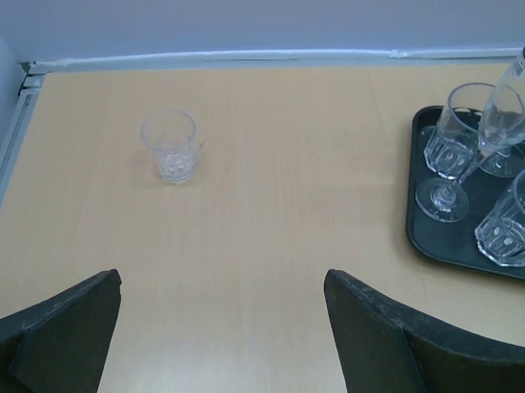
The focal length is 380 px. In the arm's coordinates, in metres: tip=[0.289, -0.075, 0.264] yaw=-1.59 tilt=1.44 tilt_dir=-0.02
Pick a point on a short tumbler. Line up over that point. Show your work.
Short tumbler: pixel (169, 130)
Where the gripper would land: (235, 387)
Error right in the image: about -0.085 m
Error up in the image: about 0.311 m
Image right, in the arm's axes = (cos(yaw), sin(yaw)) = (cos(-1.59), sin(-1.59)) = (-0.019, -1.000)
Image up, in the arm's axes = (-sin(yaw), cos(yaw)) = (1.000, -0.019)
Move = error right * image right + error up * image up = -0.085 * (-0.019, -1.000) + 0.311 * (1.000, -0.019) = (0.313, 0.079) m
Goal = tip + move = (0.289, -0.075) + (0.313, 0.079) = (0.602, 0.004) m
Distance to move = sqrt(0.313^2 + 0.079^2) = 0.323 m
Already lined up (within 0.02 m)? 0.323 >= 0.02, so no
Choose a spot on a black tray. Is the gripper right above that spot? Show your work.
Black tray: pixel (449, 242)
Where the gripper would land: (235, 387)
Error right in the image: about 0.248 m
Error up in the image: about 0.154 m
Image right, in the arm's axes = (cos(yaw), sin(yaw)) = (cos(-1.59), sin(-1.59)) = (-0.019, -1.000)
Image up, in the arm's axes = (-sin(yaw), cos(yaw)) = (1.000, -0.019)
Move = error right * image right + error up * image up = 0.248 * (-0.019, -1.000) + 0.154 * (1.000, -0.019) = (0.149, -0.251) m
Goal = tip + move = (0.289, -0.075) + (0.149, -0.251) = (0.438, -0.326) m
Distance to move = sqrt(0.149^2 + (-0.251)^2) = 0.292 m
Lined up (within 0.02 m)? 0.292 >= 0.02, so no
